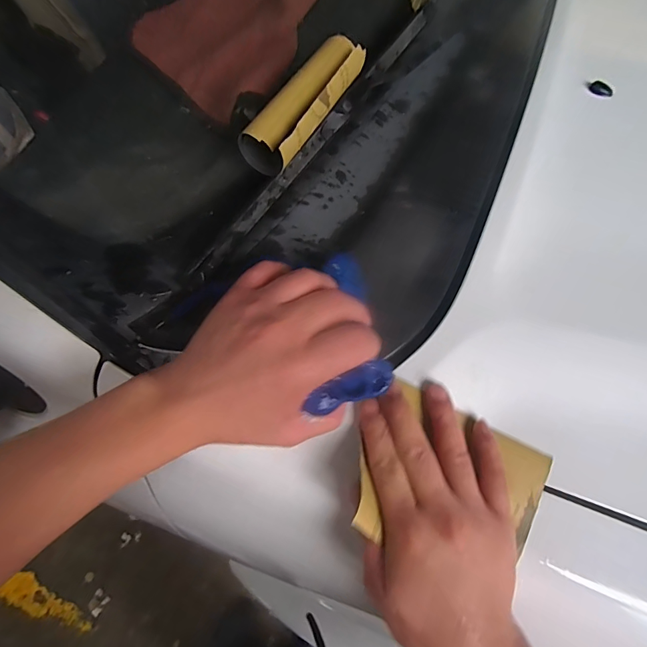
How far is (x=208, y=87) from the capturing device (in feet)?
1.314

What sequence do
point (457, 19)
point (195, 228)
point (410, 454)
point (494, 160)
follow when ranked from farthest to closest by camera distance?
point (457, 19), point (494, 160), point (195, 228), point (410, 454)

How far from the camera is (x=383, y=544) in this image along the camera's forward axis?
9.88 inches

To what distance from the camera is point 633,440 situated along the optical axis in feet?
4.143

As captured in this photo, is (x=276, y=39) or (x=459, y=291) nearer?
(x=459, y=291)

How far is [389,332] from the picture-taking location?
1.044 feet

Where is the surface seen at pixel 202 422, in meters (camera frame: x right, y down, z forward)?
(-0.071, 0.058, 0.235)

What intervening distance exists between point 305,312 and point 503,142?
312mm

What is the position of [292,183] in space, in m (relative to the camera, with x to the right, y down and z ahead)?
(-0.027, -0.124, 0.355)

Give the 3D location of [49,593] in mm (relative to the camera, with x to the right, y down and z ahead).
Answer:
(-870, 859, 1277)

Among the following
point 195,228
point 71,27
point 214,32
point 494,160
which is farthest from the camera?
point 71,27

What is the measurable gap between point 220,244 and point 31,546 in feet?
0.738

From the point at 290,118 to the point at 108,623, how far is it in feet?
5.191

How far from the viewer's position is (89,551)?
1323 mm

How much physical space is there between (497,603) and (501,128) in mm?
420

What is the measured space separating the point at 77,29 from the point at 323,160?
1229mm

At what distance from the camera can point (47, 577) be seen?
1289mm

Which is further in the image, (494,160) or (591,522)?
(591,522)

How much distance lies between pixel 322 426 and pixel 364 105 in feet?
1.069

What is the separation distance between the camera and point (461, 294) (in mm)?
333

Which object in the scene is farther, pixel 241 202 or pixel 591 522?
pixel 591 522

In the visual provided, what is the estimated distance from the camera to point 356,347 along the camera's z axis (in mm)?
240

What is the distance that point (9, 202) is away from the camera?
0.274 meters
